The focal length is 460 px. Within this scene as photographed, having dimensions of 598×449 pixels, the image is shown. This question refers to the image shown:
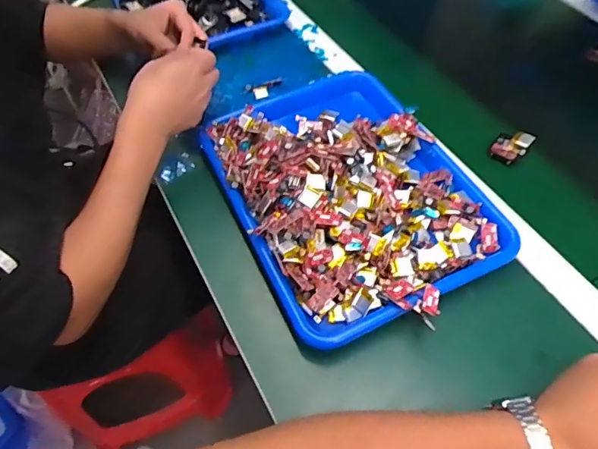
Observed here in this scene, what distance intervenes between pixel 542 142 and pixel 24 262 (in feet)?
2.392

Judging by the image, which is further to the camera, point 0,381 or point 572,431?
point 0,381

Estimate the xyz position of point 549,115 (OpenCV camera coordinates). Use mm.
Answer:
(395, -172, 719)

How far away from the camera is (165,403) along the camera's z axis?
38.88 inches

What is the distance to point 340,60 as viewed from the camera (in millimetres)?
679

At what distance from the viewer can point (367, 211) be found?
49.2 cm

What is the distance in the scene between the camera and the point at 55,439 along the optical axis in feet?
2.873

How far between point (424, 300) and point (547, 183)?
0.839ft

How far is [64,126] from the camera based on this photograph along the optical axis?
3.950 feet

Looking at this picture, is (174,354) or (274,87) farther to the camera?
(174,354)

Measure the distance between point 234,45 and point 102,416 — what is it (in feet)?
2.485

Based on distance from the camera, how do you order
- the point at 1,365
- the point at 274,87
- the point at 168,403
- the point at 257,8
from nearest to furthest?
the point at 1,365 < the point at 274,87 < the point at 257,8 < the point at 168,403

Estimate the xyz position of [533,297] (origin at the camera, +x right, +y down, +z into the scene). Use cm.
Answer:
(22.7, 7.1, 44.1)

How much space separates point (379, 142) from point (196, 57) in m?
0.226

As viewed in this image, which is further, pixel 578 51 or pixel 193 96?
pixel 578 51

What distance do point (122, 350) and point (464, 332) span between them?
1.616ft

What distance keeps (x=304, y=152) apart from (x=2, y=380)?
37.3 cm

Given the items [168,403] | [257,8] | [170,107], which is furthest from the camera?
[168,403]

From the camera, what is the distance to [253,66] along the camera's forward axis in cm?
68.0

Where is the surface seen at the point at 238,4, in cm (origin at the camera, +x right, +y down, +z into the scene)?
(-9.8, -35.7, 74.0)

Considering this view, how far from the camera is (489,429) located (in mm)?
336

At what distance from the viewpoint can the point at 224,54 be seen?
67.0cm

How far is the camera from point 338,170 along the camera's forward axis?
1.593ft
